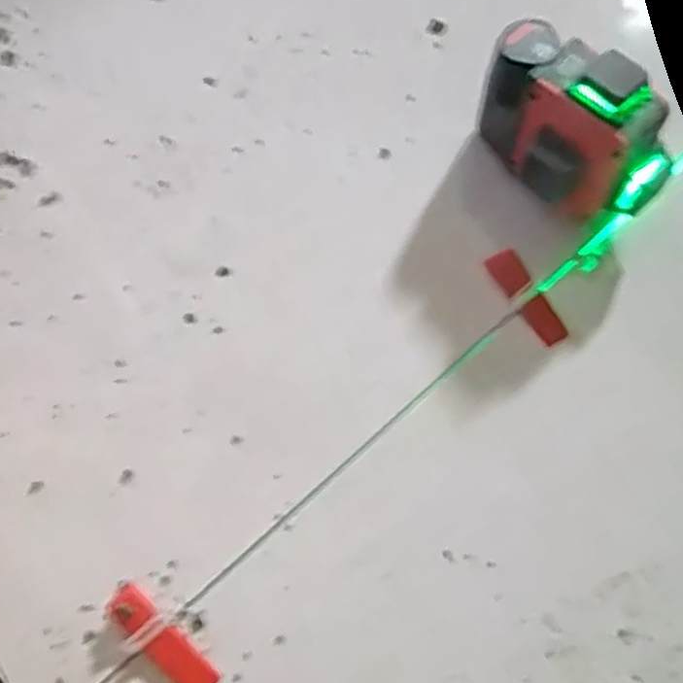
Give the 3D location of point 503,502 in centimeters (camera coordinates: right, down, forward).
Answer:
(11.2, 11.1, 49.9)

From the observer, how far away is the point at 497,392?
20.82 inches

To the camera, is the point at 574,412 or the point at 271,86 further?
the point at 271,86

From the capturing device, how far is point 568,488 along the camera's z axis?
50.3 centimetres

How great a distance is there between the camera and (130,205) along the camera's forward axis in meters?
0.602

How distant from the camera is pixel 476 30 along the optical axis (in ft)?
2.238

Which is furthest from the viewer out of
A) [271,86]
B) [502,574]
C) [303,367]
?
[271,86]

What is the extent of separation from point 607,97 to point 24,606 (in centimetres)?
51.7

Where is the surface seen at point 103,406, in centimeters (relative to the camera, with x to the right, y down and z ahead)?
(-17.5, 4.8, 53.1)

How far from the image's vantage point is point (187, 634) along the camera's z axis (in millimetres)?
465

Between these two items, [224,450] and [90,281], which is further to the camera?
[90,281]

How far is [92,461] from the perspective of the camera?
51.2cm

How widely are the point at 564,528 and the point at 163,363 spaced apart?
1.019 feet

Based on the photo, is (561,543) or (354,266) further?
(354,266)

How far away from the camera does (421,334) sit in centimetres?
54.9

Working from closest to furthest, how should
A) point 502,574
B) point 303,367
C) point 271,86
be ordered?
point 502,574 < point 303,367 < point 271,86

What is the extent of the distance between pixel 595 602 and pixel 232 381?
0.951 feet

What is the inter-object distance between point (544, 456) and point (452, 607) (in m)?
0.124

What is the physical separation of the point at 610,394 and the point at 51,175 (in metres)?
0.483

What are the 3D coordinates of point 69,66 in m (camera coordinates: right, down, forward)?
(-0.250, -0.253, 0.666)

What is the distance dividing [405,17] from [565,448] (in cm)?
43.1

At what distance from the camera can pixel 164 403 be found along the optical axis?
531 mm

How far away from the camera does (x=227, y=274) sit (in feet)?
1.888
